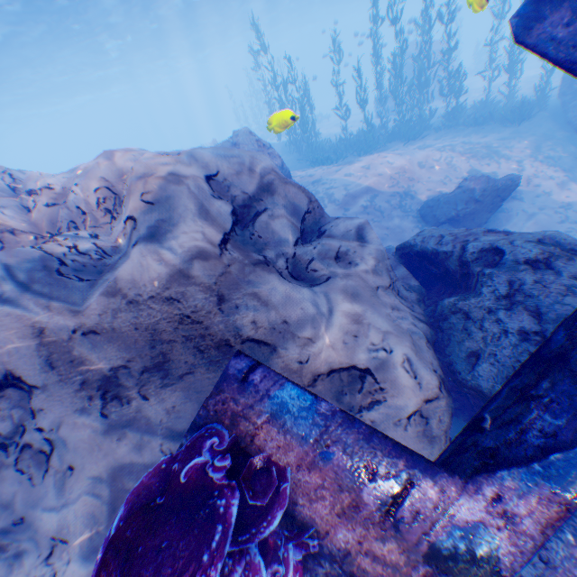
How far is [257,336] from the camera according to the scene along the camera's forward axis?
3.53 metres

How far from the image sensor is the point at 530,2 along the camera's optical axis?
3.35 metres

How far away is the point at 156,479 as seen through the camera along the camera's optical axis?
7.32ft

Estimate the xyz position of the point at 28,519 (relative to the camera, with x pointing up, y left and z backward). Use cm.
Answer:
(-235, 264, -293)

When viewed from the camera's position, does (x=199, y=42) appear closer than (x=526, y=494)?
No

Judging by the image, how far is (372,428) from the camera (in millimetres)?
2125

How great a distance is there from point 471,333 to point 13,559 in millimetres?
5604

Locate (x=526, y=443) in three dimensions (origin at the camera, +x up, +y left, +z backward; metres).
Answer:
(-1.07, -1.66, -2.00)

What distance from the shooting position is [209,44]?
4144 centimetres

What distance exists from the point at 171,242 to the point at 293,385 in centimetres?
225

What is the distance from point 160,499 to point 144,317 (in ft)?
6.24

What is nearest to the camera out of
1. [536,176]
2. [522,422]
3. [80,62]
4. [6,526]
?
[522,422]

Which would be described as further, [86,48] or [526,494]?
[86,48]

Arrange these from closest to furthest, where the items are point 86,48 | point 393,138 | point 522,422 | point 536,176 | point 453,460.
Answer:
point 522,422, point 453,460, point 536,176, point 393,138, point 86,48

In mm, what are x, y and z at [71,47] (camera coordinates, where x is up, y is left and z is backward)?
(21369, 19212, -25562)

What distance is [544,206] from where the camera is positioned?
10.1m

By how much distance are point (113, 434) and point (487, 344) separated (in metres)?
4.50

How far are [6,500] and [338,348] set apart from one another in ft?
12.6

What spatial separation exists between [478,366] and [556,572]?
2247mm

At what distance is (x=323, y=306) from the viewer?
12.0 feet

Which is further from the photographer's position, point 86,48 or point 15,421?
point 86,48

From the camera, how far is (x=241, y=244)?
401 cm

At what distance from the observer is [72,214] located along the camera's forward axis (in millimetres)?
4988
